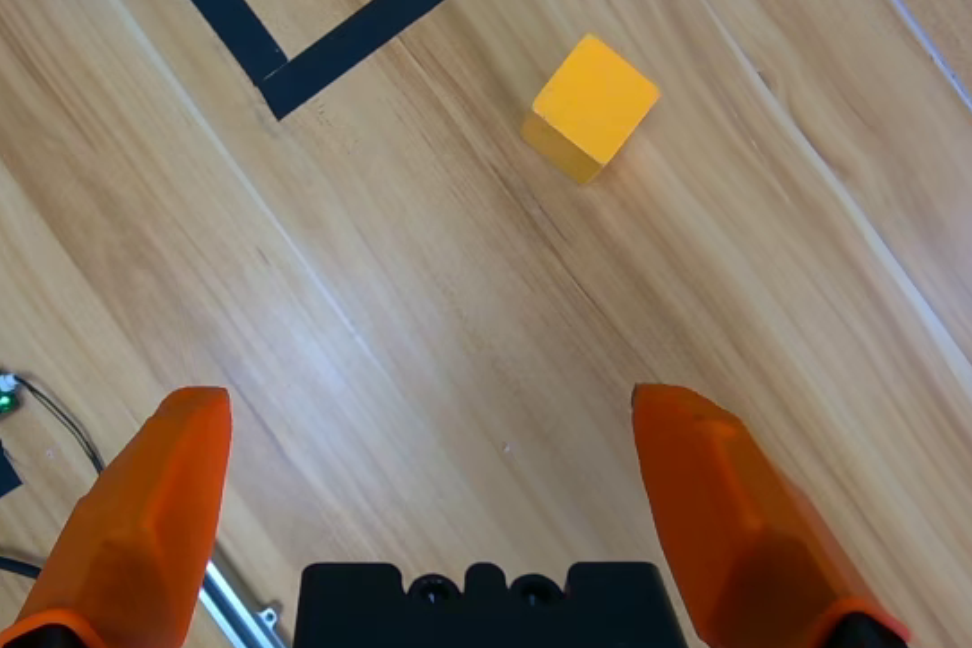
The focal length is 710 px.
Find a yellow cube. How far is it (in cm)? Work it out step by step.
Pixel: (598, 96)
Edge pixels: (550, 158), (625, 62)
Apparent size = √((625 - 550)² + (158 - 62)²) = 122 px
Actual size ≈ 4.8 cm
Distance from the camera = focal length · actual size / apparent size = 710 · 4.8 / 122 = 27.9 cm
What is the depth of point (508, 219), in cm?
32.6
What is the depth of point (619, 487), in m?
0.328
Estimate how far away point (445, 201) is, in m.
0.327
